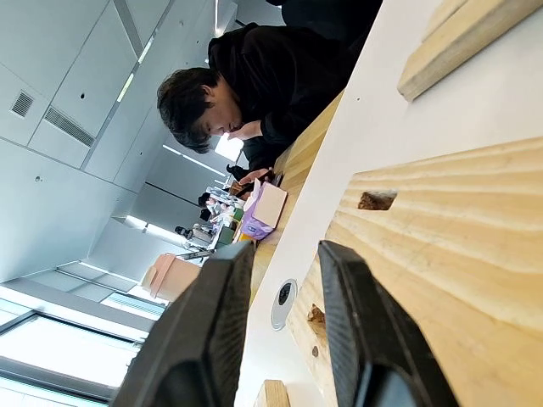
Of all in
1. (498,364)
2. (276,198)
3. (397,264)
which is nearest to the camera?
(498,364)

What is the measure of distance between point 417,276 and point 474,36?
16.7 cm

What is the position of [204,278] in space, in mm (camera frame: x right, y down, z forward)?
(-20, 15, 69)

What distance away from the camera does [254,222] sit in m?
0.602

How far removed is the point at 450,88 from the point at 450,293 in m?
0.158

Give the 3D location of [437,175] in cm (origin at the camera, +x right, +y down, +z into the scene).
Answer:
(7.9, -2.3, 12.8)

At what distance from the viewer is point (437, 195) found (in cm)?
12.2

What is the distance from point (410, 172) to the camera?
0.150m

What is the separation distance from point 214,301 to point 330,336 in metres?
0.039

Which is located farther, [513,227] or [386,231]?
[386,231]

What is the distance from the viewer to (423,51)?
207mm

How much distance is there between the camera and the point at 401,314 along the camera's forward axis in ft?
0.206

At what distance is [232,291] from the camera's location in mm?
70

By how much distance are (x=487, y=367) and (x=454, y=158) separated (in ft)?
0.295

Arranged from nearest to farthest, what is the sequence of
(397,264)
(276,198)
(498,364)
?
(498,364)
(397,264)
(276,198)

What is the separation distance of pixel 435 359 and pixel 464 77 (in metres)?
0.195

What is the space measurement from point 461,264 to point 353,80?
428 millimetres

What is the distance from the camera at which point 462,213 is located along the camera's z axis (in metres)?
0.106

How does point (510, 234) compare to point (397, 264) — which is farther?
point (397, 264)

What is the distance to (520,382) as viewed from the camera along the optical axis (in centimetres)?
7.1

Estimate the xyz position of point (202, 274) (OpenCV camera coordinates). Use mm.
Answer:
(-21, 14, 70)

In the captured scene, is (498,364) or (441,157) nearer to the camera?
(498,364)

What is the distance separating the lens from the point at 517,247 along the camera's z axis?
0.085 metres
